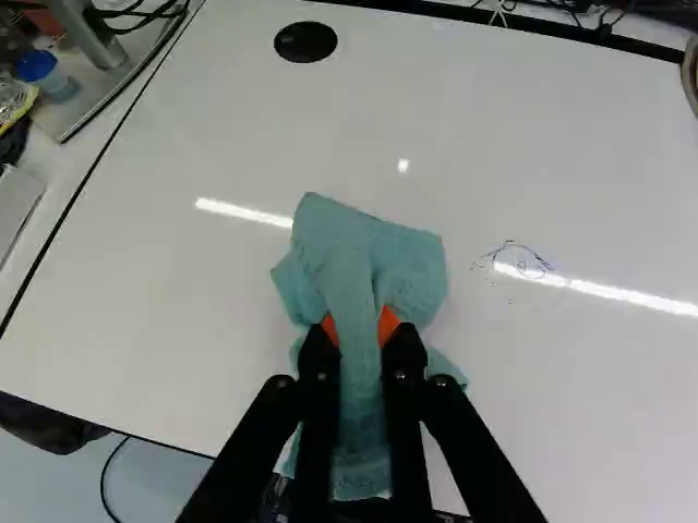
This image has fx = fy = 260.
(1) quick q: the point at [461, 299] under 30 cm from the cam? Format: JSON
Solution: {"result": true}
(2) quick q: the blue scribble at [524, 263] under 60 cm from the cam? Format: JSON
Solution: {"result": true}
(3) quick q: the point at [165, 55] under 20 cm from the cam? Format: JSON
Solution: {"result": false}
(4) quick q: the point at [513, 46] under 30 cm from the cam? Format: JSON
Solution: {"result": false}
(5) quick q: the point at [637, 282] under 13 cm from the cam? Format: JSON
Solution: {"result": false}
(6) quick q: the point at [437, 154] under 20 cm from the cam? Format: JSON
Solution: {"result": false}
